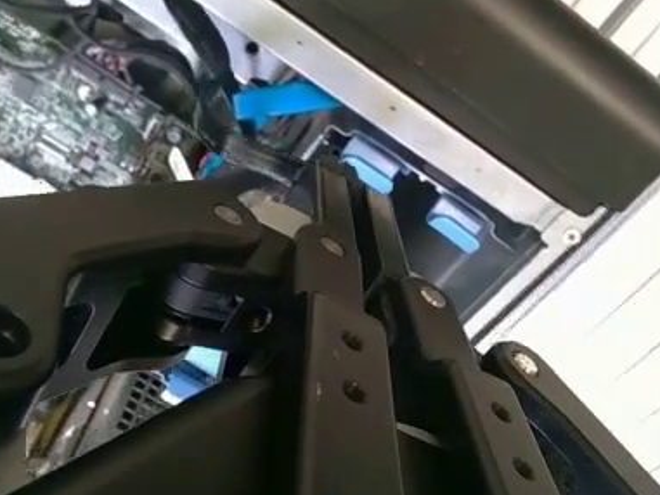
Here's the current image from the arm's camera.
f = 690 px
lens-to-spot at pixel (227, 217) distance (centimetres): 11.2
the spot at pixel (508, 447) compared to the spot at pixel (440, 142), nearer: spot at pixel (508, 447)
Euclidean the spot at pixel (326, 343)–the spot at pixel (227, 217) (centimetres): 3.2
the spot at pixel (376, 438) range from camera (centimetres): 8.0
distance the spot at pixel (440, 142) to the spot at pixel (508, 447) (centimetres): 10.5
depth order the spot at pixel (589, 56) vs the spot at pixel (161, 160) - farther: spot at pixel (161, 160)
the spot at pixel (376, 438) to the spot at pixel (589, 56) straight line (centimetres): 12.8
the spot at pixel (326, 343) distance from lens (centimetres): 9.1
